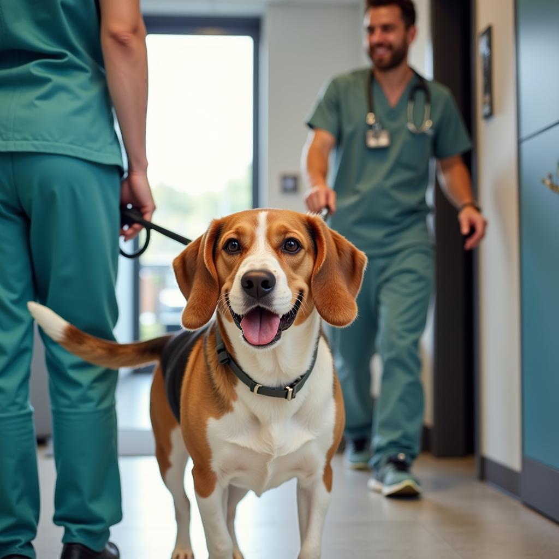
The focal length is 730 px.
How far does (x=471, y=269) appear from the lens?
343 centimetres

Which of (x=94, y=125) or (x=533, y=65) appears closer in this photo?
(x=94, y=125)

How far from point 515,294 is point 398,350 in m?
0.48

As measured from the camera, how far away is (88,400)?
1.67m

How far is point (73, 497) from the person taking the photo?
1.66 metres

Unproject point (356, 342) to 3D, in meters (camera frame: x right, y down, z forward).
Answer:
(0.32, 0.26, 3.04)

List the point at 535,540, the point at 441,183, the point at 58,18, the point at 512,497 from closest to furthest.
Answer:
1. the point at 58,18
2. the point at 535,540
3. the point at 512,497
4. the point at 441,183

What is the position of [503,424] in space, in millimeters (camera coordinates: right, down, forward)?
(857, 555, 2781)

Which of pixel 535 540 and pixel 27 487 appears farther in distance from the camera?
pixel 535 540

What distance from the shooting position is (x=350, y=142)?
293cm

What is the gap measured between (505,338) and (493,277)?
0.86 ft

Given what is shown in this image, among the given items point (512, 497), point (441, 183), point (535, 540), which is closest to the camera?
point (535, 540)

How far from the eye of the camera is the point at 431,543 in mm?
2062

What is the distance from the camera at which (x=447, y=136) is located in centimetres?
295

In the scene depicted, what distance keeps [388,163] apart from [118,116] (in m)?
1.42

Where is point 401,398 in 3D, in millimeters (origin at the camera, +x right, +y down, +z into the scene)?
(464, 452, 2768)

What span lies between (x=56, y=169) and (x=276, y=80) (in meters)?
4.32

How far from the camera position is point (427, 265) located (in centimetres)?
286

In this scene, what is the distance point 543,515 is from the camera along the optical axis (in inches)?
93.0

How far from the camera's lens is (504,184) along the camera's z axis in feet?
9.12

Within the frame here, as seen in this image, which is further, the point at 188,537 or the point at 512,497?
the point at 512,497

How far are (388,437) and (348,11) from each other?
4045 mm

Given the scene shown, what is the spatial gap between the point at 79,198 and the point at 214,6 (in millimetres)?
4806
